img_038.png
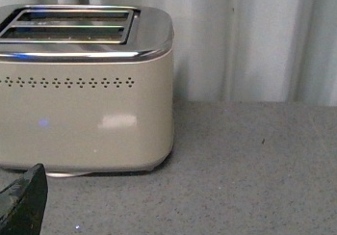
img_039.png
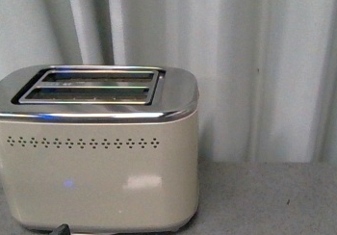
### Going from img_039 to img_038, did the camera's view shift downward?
yes

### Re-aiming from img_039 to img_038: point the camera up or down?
down

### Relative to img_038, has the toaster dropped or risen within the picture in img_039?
dropped

